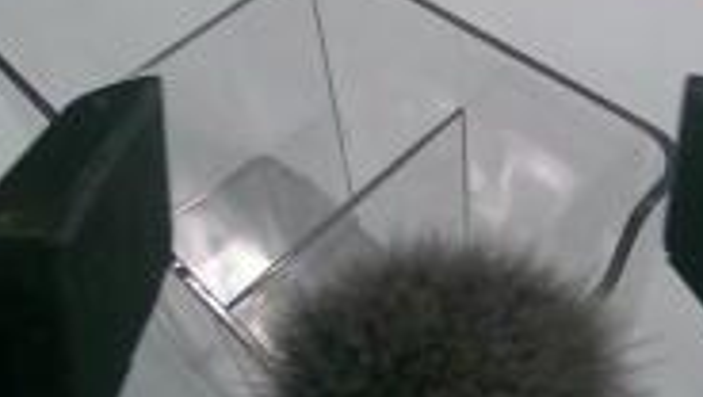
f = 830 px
Question: Does the grey fluffy ball at [452, 391] lie farther from the camera than the spot at pixel [361, 36]? True or false?
Answer: False

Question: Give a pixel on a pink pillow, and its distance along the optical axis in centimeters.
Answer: The camera can't see the pink pillow from here.

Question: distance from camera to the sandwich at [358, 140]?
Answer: I can't find the sandwich in this picture.

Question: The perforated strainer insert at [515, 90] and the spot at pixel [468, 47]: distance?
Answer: No perforated strainer insert in view, so I can't say.

